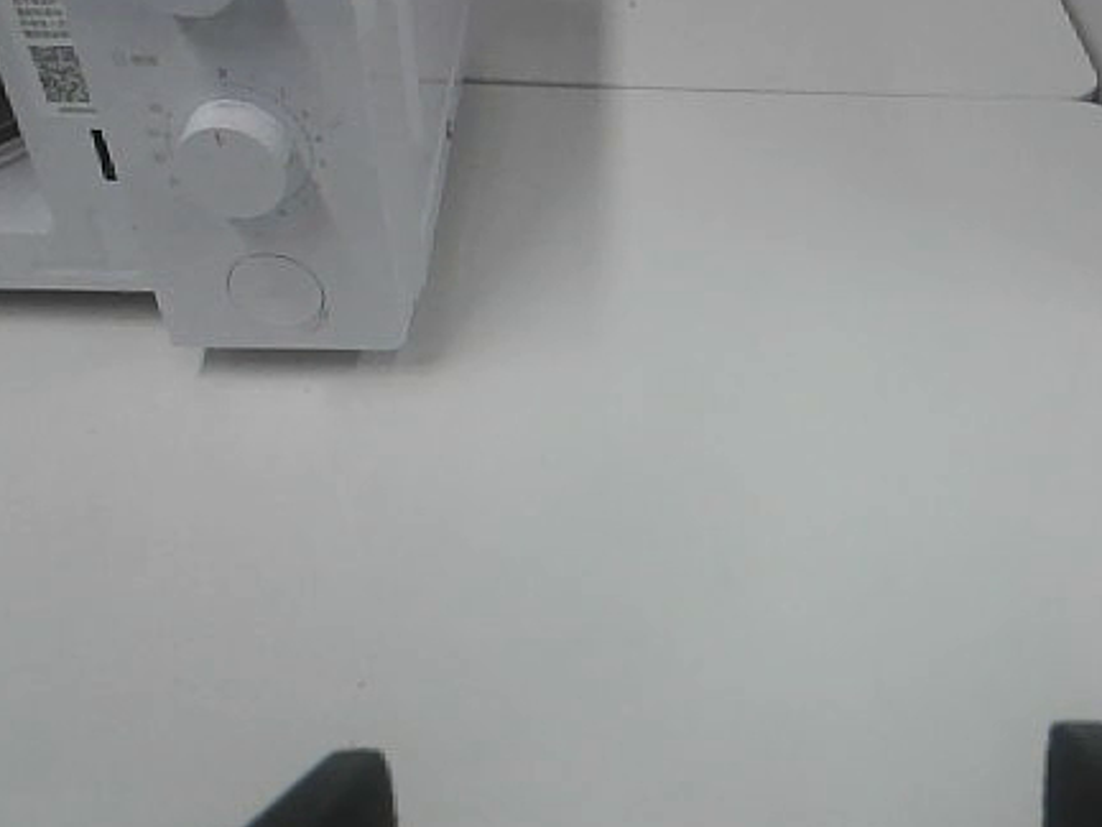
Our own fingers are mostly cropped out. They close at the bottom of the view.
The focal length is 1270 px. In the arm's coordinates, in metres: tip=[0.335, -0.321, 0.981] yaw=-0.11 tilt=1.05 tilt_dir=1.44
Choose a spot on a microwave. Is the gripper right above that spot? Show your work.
Microwave: pixel (350, 77)
Where the gripper would land: below the picture
Error right in the picture ≈ -0.105 m
Error up in the picture ≈ 0.323 m
Picture right, in the arm's axes = (cos(yaw), sin(yaw)) = (cos(-0.11), sin(-0.11)) = (0.994, -0.110)
Picture up, in the arm's axes = (-sin(yaw), cos(yaw)) = (0.110, 0.994)
Move = error right * picture right + error up * picture up = -0.105 * (0.994, -0.110) + 0.323 * (0.110, 0.994) = (-0.069, 0.333) m
New position = tip + move = (0.335, -0.321) + (-0.069, 0.333) = (0.266, 0.012) m
Distance to move = sqrt((-0.069)^2 + 0.333^2) = 0.340 m
Lined up (within 0.02 m)? 0.340 >= 0.02, so no
